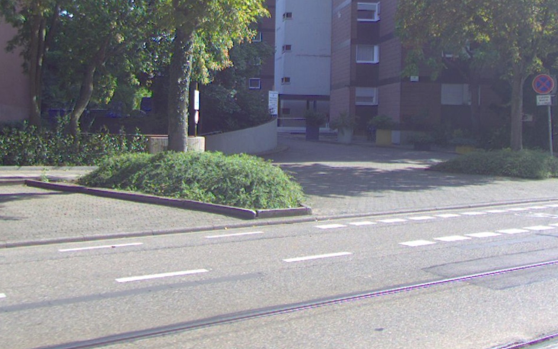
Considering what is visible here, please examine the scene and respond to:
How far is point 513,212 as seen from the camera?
35.6 ft

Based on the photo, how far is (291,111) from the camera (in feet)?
170

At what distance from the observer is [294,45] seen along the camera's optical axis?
168ft

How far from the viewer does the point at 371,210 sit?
418 inches

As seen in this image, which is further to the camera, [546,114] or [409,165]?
[546,114]

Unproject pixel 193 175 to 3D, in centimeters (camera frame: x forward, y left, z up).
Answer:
(1123, 165, -2)

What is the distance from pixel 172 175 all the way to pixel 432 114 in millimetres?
25451

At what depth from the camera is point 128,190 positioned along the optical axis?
11.0 meters

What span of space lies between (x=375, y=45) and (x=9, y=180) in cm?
3081

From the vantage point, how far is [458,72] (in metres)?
36.3

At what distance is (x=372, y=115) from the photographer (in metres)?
33.4

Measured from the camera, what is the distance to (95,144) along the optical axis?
16.6m

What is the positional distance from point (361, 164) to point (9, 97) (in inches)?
1001

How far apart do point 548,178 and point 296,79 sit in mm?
36195

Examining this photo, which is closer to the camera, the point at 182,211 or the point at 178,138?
the point at 182,211

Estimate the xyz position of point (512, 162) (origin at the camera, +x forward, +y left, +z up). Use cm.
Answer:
(1871, -711, 39)

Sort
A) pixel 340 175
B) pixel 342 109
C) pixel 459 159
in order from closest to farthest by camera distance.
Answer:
pixel 340 175, pixel 459 159, pixel 342 109

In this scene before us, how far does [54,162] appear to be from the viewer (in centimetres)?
1568

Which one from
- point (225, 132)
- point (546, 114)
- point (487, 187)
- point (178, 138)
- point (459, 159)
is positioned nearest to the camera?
point (178, 138)

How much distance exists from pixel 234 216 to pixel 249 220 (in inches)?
11.1

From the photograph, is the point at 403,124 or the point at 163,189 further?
the point at 403,124

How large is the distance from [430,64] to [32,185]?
28762 millimetres

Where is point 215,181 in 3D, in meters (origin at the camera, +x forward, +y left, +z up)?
(10.78, 1.19, -0.12)
